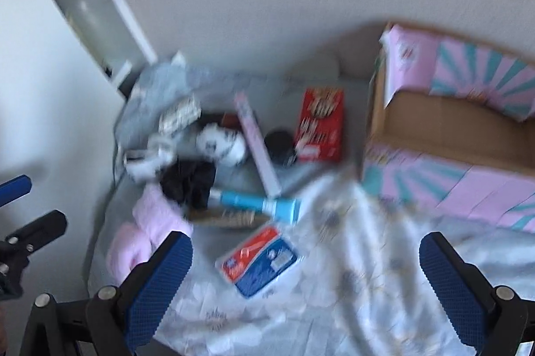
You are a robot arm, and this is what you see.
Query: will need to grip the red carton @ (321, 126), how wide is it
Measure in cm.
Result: 4.7
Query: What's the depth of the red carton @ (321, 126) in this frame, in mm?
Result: 287
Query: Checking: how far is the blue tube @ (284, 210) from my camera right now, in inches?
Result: 10.3
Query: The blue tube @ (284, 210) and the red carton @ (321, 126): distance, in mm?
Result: 96
